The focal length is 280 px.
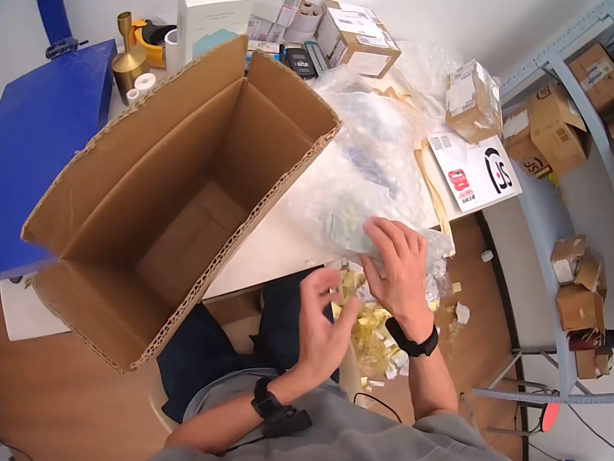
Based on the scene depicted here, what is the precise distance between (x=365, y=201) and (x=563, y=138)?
2.545 feet

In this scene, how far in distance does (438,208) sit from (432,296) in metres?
0.742

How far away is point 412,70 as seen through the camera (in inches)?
25.57

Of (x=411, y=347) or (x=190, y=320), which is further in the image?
(x=190, y=320)

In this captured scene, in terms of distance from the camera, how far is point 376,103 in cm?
49.8

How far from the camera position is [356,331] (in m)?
1.142

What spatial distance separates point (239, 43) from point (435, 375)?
0.513 m

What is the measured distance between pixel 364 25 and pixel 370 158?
362 millimetres

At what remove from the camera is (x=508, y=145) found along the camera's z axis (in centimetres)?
82.5

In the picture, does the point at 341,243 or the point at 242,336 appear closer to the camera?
the point at 341,243

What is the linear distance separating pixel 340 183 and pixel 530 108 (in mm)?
926

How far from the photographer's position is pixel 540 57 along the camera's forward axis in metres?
0.565

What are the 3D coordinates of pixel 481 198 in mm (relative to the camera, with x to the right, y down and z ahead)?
(431, -77, 593)

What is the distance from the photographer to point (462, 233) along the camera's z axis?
1.536m

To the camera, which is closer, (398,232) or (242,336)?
(398,232)

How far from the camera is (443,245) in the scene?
443mm

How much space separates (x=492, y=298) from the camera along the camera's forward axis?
141.0cm

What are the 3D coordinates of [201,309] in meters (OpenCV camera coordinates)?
(-0.267, 0.198, 0.645)

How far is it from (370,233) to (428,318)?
0.169 metres

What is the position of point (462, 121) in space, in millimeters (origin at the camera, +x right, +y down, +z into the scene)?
(370, -263, 557)

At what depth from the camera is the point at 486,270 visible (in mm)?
1489
